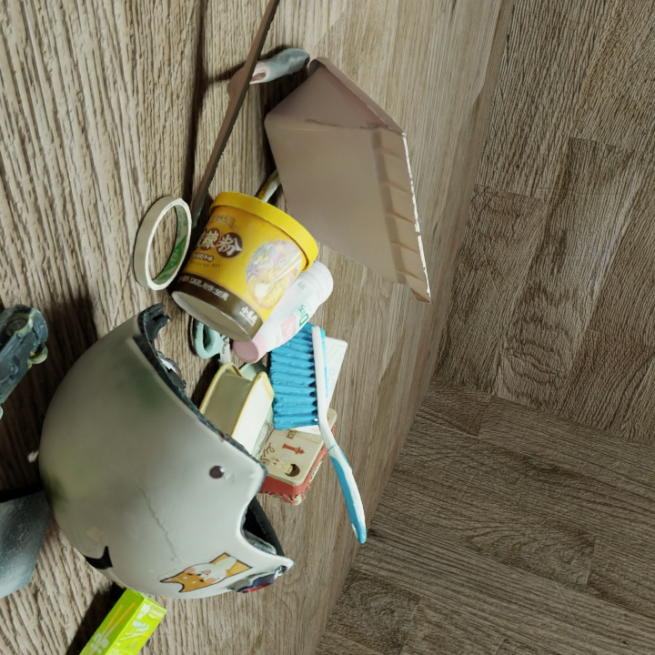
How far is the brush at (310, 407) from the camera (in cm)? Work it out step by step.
Edge pixels: (310, 323), (359, 542)
Physical size across the view ≈ 29.3 cm
Size in pixels = √((359 − 310)² + (542 − 323)²) = 224 px
Focal length ≈ 830 px
Distance from the camera = focal length × physical size ÷ size in pixels = 830 × 29.3 ÷ 224 = 108.6 cm
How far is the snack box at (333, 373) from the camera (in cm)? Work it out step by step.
Edge pixels: (336, 338), (307, 433)
Physical size across the view ≈ 15.8 cm
Size in pixels = √((336 − 307)² + (433 − 338)²) = 99 px
Distance from the camera = focal length × physical size ÷ size in pixels = 830 × 15.8 ÷ 99 = 132.5 cm
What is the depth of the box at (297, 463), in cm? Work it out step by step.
Edge pixels: (295, 429), (295, 505)
Physical size across the view ≈ 12.4 cm
Size in pixels = 505 − 429 = 76 px
Distance from the camera = focal length × physical size ÷ size in pixels = 830 × 12.4 ÷ 76 = 135.4 cm
